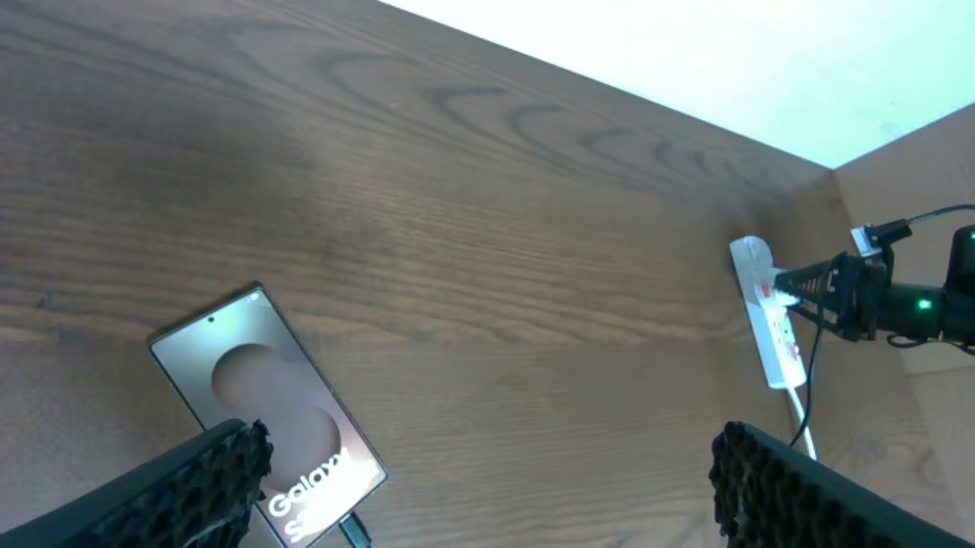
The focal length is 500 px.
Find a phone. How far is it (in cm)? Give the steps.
Pixel: (246, 375)
Edge pixels: (202, 312), (341, 517)
Span in pixels = sqrt((341 - 202)**2 + (517 - 312)**2) = 248 px
Real span ~ 16.2 cm
Depth = focal length * real span / span in pixels = 500 * 16.2 / 248 = 32.7 cm
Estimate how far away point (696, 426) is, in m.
0.546
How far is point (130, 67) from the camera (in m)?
0.354
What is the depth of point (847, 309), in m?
0.532
